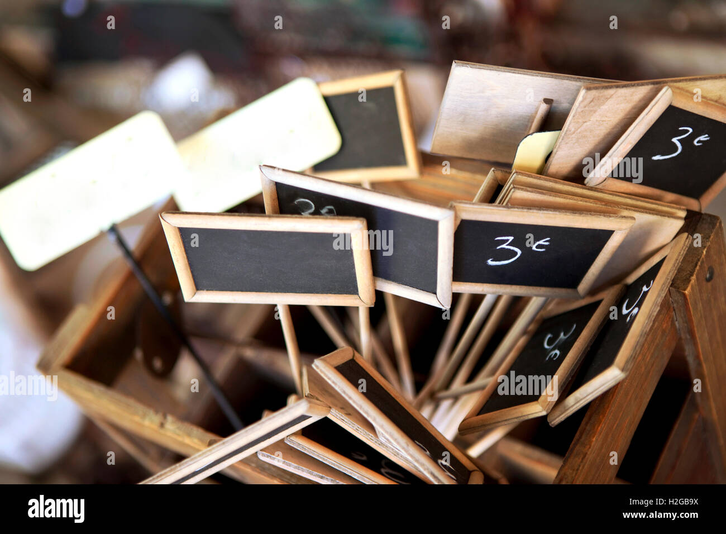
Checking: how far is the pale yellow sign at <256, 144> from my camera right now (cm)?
It's 49 centimetres away.

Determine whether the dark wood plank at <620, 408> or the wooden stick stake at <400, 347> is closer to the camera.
The dark wood plank is in front.

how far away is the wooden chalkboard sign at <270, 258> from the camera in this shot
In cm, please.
Estimated at 41 centimetres.

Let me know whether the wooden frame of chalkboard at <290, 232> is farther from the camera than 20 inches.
No

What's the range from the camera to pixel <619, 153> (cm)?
The camera is 41 centimetres from pixel <619, 153>.

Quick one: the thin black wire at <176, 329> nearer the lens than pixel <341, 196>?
No

